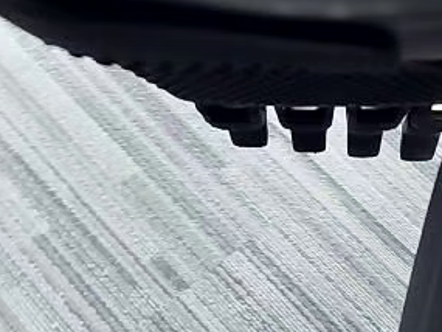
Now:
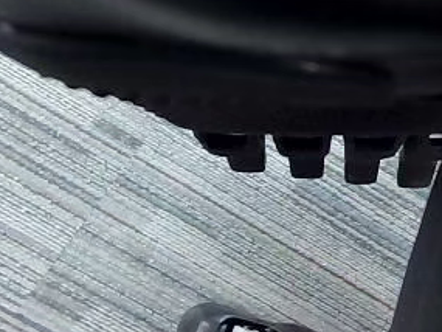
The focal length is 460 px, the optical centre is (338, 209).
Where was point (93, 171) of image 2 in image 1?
[134, 303]
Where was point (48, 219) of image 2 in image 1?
out of view
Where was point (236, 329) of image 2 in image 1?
out of view
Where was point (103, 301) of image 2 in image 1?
out of view
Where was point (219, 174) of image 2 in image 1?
out of view
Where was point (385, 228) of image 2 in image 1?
out of view
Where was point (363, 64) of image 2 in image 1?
on the gripper
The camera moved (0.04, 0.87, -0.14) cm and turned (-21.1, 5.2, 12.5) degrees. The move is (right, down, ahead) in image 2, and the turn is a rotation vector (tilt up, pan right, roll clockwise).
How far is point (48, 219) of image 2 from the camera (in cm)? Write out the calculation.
Same point in image 1: out of view, so can't triangulate
Depth by eye ≈ 48.7 cm
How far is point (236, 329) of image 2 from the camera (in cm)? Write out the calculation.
Same point in image 1: out of view, so can't triangulate
Depth by eye ≈ 46.7 cm
